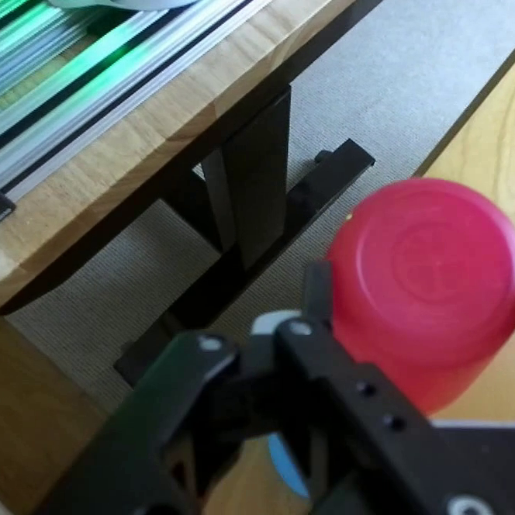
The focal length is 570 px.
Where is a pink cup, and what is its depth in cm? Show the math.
Location: (427, 255)
Edge pixels: (348, 219), (503, 344)
Size in the image = √((503 - 348)² + (344 - 219)²) = 199 px
Physical size ≈ 5.5 cm
Distance from the camera = focal length · physical size / size in the image = 570 · 5.5 / 199 = 15.8 cm
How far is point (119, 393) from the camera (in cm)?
108.3
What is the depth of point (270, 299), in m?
1.127
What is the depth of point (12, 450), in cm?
104.6
